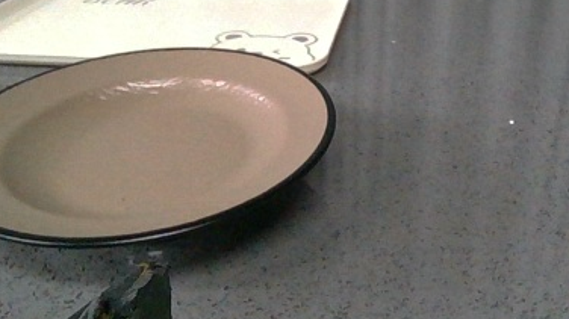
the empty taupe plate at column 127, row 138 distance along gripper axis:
27 cm
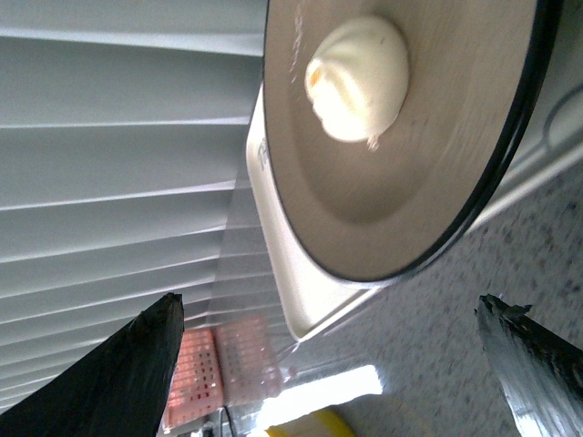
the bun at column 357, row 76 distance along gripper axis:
9 cm
